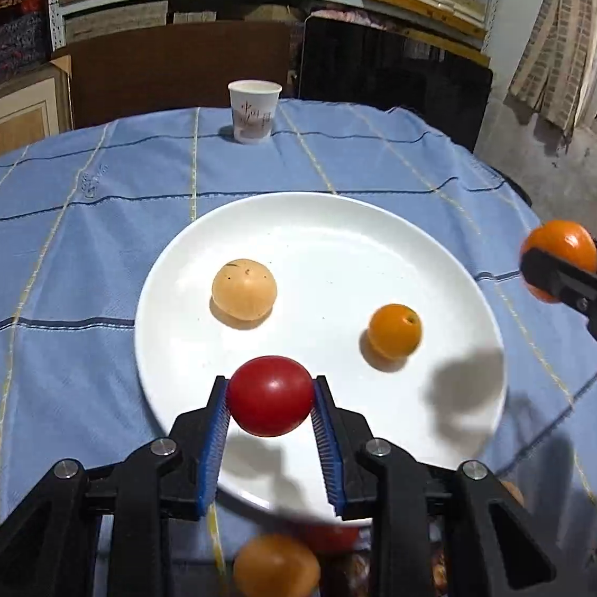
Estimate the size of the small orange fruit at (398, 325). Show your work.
Actual span: about 3.5 cm
Endpoints: (379, 354), (410, 308)
Apparent span = sqrt((410 - 379)^2 + (354 - 308)^2) = 55 px
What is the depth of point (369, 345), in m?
0.22
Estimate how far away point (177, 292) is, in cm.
21.5
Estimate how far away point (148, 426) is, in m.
0.18
